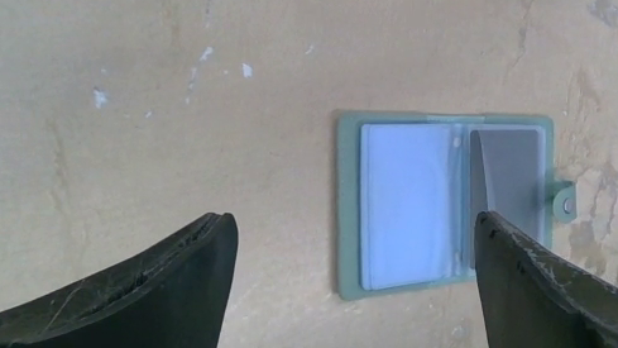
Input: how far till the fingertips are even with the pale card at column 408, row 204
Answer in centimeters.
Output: Roughly 10.3 centimeters ahead of the tips.
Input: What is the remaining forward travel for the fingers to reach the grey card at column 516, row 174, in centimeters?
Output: Close to 13.4 centimeters.
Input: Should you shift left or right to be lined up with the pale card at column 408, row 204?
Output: My answer: right.
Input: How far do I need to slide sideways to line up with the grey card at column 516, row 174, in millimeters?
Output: 94 millimeters to the right, approximately.
